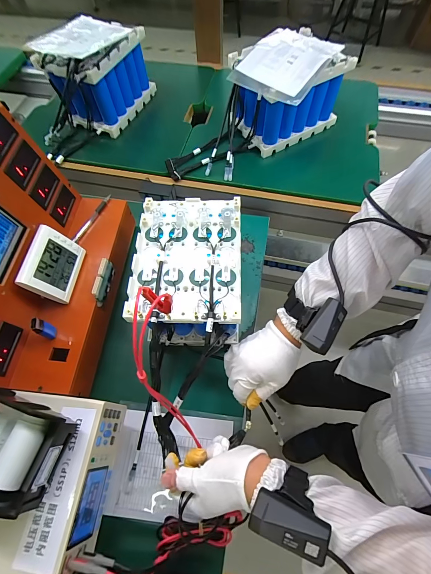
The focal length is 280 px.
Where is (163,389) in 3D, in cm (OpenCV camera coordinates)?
(-9.7, 19.2, 52.6)

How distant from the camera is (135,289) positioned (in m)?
0.443

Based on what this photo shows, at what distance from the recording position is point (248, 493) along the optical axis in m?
0.316

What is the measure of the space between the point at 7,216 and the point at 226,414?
0.496 metres

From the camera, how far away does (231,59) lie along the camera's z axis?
2.152 feet

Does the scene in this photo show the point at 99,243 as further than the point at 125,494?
Yes

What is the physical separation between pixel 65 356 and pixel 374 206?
1.699 ft

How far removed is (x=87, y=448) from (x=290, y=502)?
0.862 ft

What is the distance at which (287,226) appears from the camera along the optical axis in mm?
754

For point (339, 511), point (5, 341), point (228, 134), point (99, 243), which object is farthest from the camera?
point (228, 134)

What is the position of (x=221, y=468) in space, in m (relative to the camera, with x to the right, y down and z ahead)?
(0.007, 0.215, 0.334)

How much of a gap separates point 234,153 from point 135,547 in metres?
0.819

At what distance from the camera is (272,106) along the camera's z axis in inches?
24.96

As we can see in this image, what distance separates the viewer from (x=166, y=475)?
1.143 ft

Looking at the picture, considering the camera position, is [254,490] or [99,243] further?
[99,243]

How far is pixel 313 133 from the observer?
0.764 m

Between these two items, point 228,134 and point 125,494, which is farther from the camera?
point 228,134

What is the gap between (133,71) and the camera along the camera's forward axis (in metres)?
0.754

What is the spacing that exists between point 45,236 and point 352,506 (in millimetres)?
566

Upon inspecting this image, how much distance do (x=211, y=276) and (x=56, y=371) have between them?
11.79 inches

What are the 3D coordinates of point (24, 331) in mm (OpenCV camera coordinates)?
(-325, 76, 479)

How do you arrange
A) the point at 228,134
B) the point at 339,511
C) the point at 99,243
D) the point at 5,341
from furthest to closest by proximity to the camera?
the point at 228,134
the point at 99,243
the point at 5,341
the point at 339,511

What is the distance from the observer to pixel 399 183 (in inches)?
12.80
